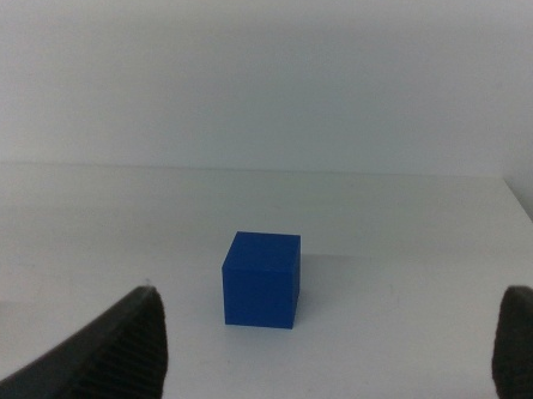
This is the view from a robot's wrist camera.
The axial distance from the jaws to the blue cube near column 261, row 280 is nine inches.
